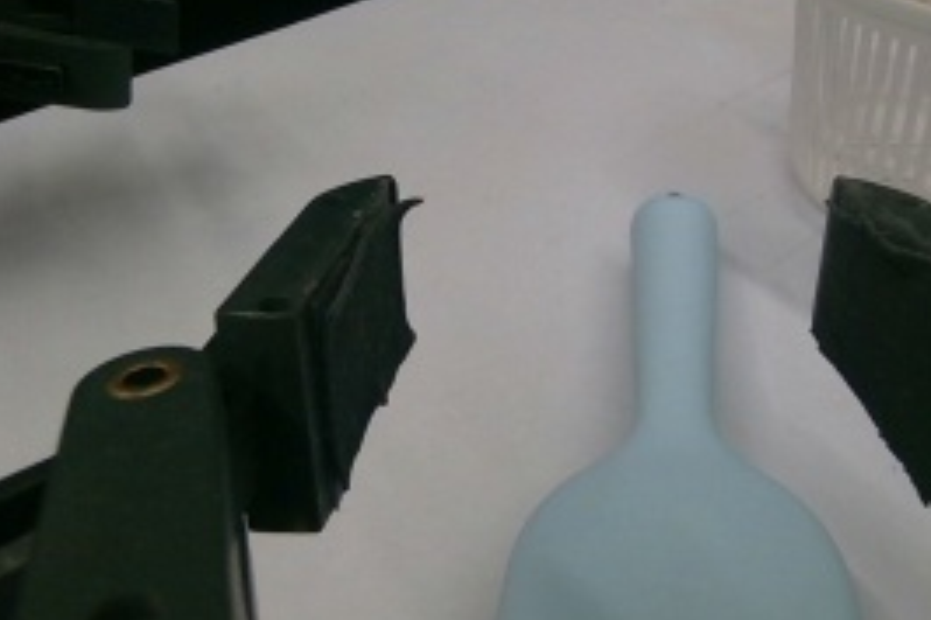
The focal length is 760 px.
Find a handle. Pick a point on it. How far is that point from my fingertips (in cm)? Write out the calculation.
Where the fingertips would meet: pixel (611, 272), depth ≈ 11.2 cm
Handle: pixel (673, 229), depth ≈ 24.7 cm
Forward = object depth - fingertip depth = 24.7 - 11.2 = 13.5 cm
Right of the fingertips ≈ 3.1 cm
Down from the fingertips ≈ -0.4 cm
Straight-line distance = sqrt(forward^2 + right^2 + down^2) = sqrt(13.5^2 + 3.1^2 + (-0.4)^2) = 13.9 cm
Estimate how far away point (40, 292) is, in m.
0.301
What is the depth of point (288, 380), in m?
0.072
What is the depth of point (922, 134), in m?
0.233
